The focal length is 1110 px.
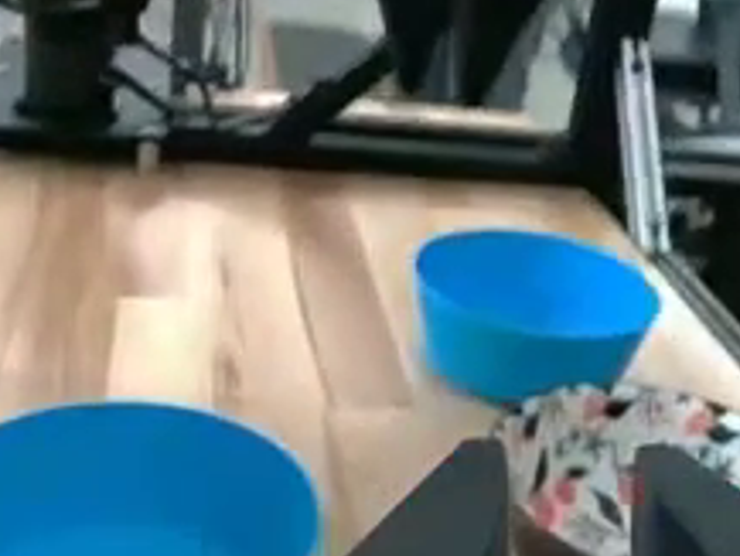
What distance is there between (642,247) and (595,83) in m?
0.132

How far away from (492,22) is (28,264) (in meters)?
0.277

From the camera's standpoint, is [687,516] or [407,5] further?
[407,5]

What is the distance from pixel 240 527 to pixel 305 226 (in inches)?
12.85

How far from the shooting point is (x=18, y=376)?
0.501m

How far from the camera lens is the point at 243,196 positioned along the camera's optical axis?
28.77 inches

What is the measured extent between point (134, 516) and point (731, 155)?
2.162 feet

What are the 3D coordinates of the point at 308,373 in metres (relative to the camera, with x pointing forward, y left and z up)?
(0.531, 0.028, -0.046)

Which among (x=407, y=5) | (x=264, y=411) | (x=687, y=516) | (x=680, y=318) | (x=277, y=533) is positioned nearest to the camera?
(x=687, y=516)

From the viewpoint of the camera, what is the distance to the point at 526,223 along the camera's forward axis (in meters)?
0.744

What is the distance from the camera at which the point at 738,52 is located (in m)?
2.985

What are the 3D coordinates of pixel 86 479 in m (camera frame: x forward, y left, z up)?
(0.395, 0.097, -0.070)

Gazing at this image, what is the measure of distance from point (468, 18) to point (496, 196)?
29.4 centimetres

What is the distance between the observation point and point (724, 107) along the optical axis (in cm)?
301.7

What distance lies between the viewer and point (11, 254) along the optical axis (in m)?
0.614

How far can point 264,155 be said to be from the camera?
78.1 cm

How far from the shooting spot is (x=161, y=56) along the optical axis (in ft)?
2.645

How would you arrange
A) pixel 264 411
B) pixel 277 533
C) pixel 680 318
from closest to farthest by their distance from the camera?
pixel 277 533 → pixel 264 411 → pixel 680 318

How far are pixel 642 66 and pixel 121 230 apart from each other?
1.225 feet

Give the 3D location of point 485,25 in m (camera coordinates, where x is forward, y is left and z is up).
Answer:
(0.506, -0.054, 0.115)

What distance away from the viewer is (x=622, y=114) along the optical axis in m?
0.768

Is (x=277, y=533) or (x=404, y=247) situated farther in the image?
(x=404, y=247)
